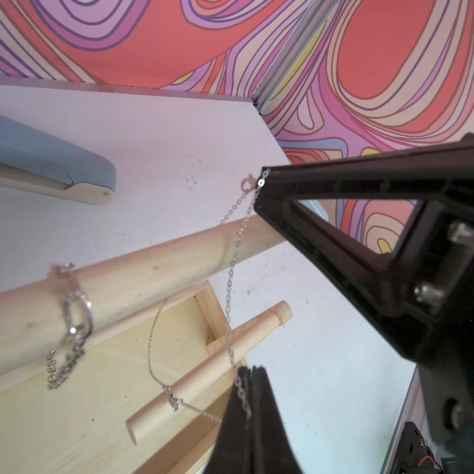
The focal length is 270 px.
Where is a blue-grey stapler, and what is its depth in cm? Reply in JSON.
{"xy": [11, 155], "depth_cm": 26.6}
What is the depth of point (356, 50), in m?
0.574
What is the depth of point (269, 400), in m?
0.076
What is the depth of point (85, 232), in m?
0.322
